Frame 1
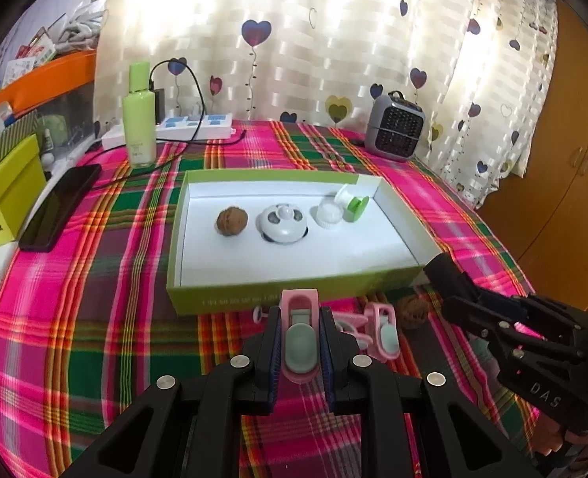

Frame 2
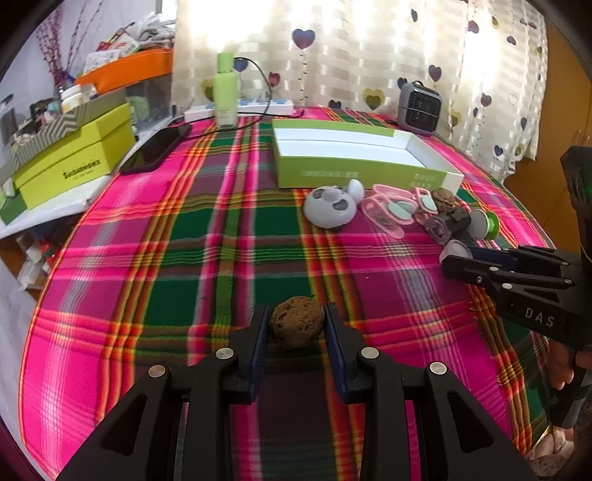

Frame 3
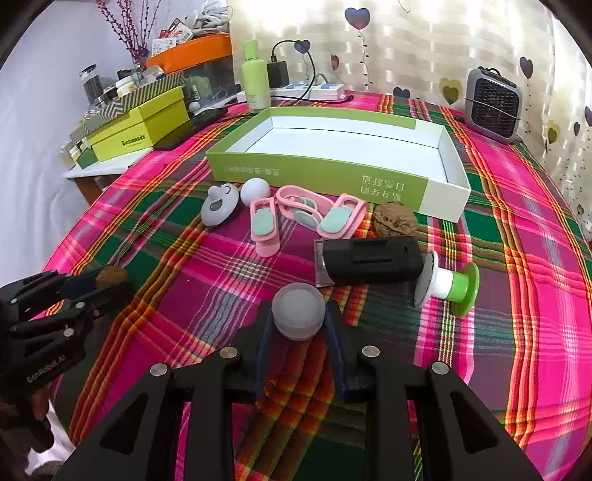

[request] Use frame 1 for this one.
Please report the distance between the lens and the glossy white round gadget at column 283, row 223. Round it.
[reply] roughly 9 inches
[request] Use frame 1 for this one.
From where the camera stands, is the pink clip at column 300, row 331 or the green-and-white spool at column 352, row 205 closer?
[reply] the pink clip
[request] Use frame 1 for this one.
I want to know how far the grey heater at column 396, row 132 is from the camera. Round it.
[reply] roughly 16 inches
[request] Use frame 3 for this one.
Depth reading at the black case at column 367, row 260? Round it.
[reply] roughly 5 inches
